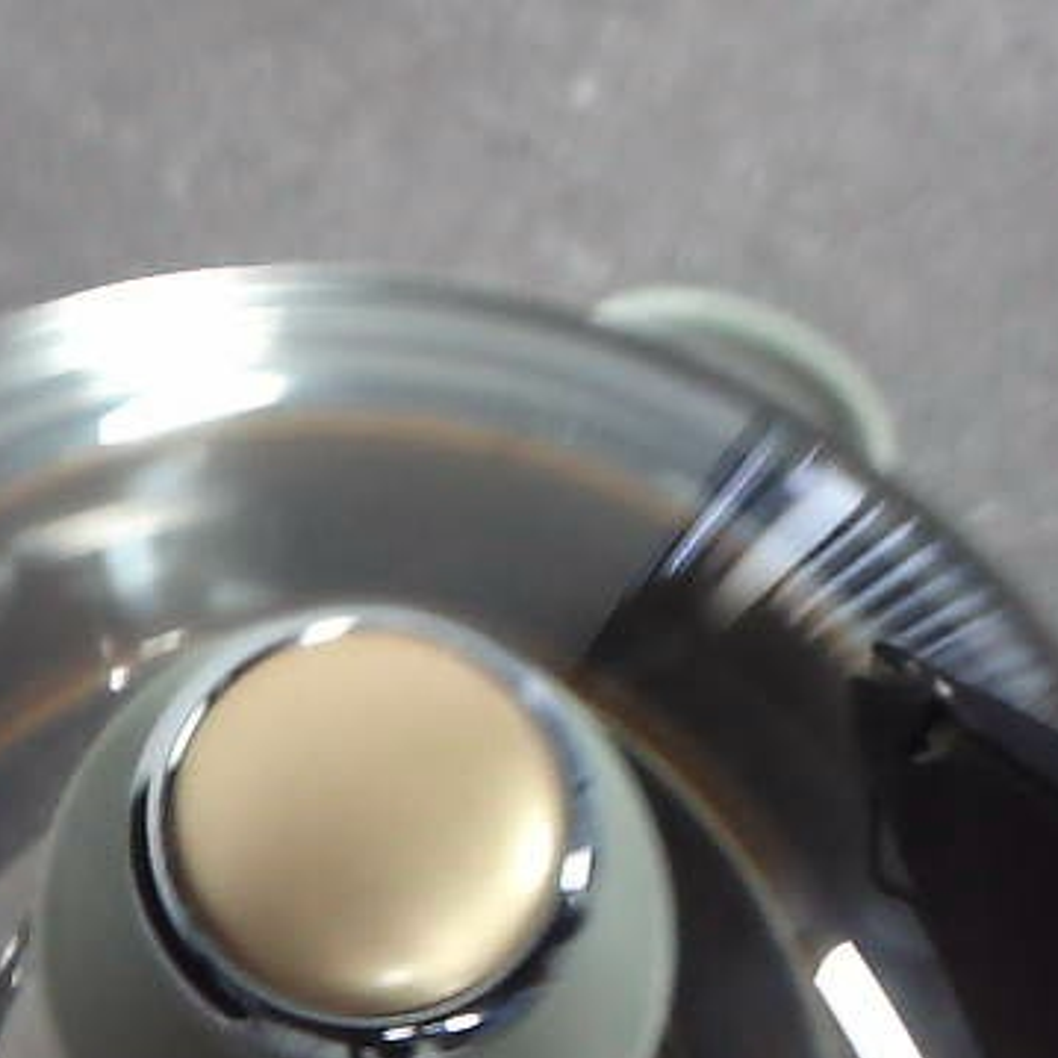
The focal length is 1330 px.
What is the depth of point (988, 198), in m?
0.48
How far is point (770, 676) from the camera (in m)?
0.24
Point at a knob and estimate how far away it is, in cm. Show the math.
Location: (366, 847)
Edges: (239, 673), (498, 975)
Apparent span = sqrt((498 - 239)^2 + (975 - 673)^2) = 398 px
Actual span ≈ 4.1 cm
Depth = focal length * actual span / apparent span = 1330 * 4.1 / 398 = 13.7 cm
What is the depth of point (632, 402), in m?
0.24
